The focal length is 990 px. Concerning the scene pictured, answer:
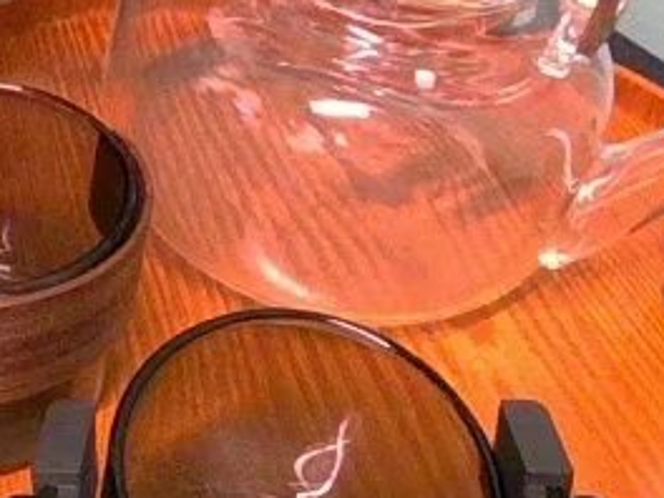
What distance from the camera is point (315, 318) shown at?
193 millimetres

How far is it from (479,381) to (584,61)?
88 mm

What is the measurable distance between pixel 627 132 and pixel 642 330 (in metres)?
0.103

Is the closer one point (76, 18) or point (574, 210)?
point (574, 210)

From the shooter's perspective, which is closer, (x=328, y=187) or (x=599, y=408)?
(x=328, y=187)

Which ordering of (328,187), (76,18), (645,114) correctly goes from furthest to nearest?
(645,114) > (76,18) > (328,187)

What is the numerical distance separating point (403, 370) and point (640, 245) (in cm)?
16.3

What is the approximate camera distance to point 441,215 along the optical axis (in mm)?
247

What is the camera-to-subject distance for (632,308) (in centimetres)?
30.5

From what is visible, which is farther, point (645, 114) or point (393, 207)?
point (645, 114)

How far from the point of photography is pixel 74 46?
0.340 metres

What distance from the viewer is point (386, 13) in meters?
0.234

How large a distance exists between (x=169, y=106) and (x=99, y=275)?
0.241ft

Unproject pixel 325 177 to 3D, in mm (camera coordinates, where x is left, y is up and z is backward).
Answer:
(2, 18, -240)

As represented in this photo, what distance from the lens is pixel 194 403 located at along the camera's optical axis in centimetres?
19.2

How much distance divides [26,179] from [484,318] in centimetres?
13.3

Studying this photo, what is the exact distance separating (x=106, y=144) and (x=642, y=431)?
15.8 centimetres

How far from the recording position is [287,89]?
0.773 ft

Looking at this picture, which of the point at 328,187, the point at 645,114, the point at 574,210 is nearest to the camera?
the point at 328,187

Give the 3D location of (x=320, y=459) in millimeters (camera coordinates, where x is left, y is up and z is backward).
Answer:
(3, -41, -202)

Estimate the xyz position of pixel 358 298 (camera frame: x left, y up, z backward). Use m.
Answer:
(-0.006, -0.012, -0.258)

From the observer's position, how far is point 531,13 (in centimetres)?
24.5

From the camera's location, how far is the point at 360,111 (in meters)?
0.234
